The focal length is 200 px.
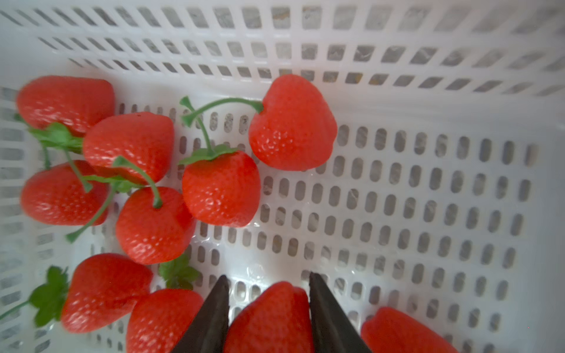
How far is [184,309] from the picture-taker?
0.102 metres

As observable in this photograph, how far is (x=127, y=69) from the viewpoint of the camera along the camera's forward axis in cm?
11.7

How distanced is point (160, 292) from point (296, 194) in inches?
3.56

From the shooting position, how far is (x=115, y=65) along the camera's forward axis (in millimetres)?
116

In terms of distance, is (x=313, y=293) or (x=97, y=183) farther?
(x=97, y=183)

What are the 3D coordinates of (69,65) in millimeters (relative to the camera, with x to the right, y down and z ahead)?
(-123, -62, 120)

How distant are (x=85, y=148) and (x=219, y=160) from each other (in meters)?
0.066

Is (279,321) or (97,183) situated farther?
(97,183)

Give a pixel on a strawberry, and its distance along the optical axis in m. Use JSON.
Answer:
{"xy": [268, 318], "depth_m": 0.067}

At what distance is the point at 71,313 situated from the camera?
10.2 centimetres

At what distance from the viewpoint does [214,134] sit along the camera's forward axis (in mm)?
127

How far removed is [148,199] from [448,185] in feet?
0.510

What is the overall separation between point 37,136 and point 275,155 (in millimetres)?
131

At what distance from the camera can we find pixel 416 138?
10.2cm

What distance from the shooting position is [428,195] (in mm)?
103

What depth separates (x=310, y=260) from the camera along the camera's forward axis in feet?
0.384

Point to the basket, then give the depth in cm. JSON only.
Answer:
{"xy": [427, 184], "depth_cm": 10.3}

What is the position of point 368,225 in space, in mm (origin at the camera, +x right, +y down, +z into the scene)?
(54, 27, 110)

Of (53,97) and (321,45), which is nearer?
(321,45)
